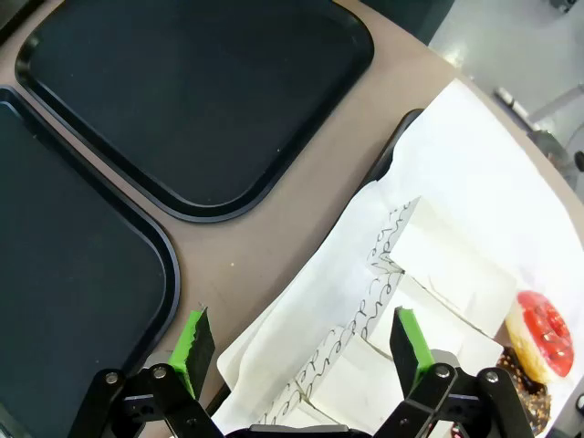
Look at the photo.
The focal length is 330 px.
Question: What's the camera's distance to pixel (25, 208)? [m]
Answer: Maybe 0.228 metres.

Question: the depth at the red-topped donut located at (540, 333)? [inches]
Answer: Maybe 8.1 inches.

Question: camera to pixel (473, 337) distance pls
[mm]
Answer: Around 210 millimetres.

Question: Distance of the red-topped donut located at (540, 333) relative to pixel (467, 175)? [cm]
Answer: roughly 15.3 centimetres

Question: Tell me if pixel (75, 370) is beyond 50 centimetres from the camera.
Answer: Nope

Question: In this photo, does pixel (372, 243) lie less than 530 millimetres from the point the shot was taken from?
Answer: Yep

